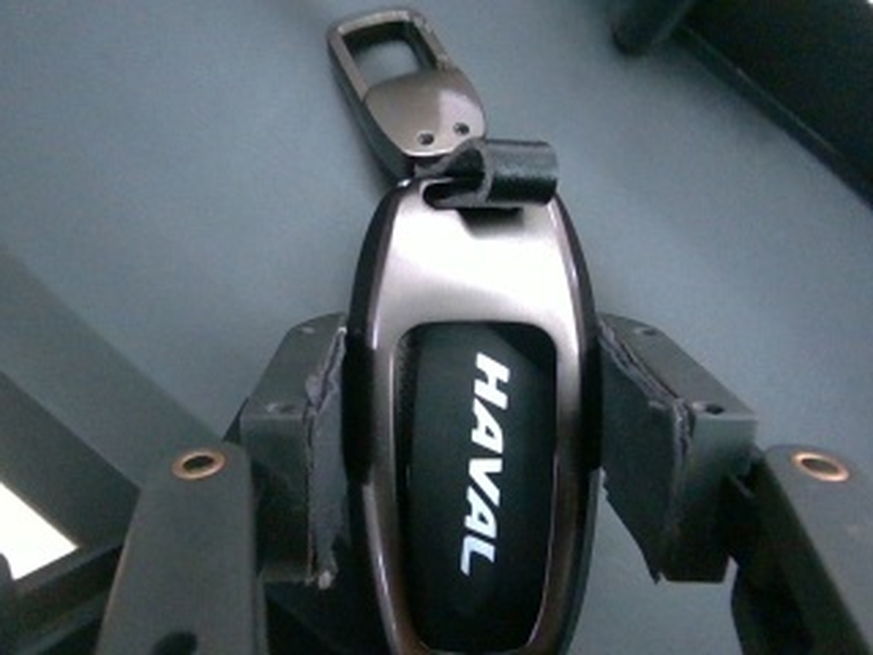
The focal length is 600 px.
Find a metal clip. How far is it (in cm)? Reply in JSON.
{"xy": [418, 110], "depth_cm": 10.7}
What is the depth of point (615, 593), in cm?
12.1
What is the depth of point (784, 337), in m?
0.128
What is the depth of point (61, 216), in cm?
12.1
